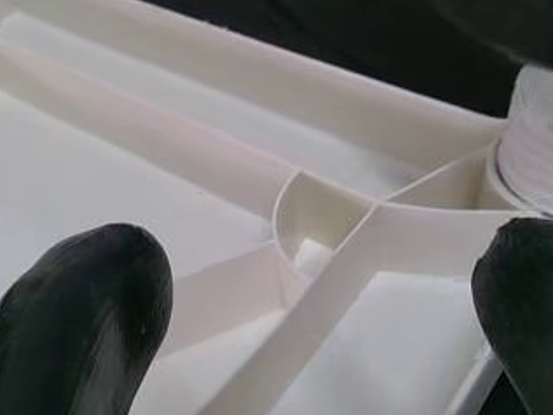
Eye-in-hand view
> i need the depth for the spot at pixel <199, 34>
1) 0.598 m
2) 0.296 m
2
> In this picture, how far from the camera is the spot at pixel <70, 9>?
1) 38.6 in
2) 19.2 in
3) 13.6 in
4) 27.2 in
3
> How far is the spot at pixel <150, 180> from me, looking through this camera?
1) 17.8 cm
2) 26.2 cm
2
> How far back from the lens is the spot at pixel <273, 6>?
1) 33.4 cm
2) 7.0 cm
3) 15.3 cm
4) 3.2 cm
1
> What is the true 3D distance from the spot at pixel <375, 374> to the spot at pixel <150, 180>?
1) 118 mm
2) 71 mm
1
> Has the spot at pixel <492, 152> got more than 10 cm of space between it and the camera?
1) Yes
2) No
1
